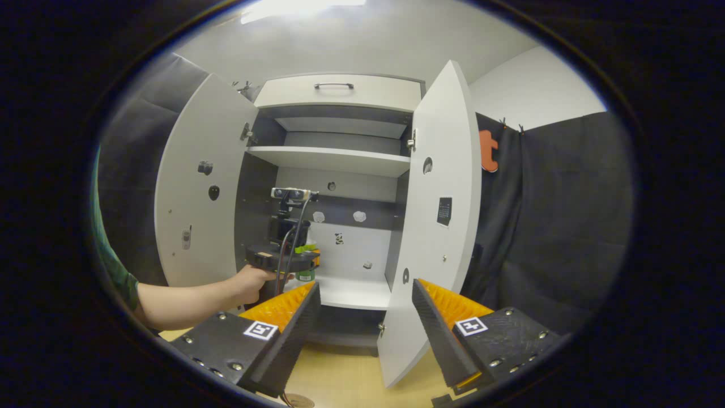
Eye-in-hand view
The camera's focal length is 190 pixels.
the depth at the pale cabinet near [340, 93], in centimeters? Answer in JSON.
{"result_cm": 41.9}

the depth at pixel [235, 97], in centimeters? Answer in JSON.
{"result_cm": 27.7}

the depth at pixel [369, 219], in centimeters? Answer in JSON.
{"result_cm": 71.8}

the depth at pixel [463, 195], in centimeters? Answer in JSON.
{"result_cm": 18.4}

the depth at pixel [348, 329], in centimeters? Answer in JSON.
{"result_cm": 54.0}

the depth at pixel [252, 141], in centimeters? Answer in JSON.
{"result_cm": 43.7}

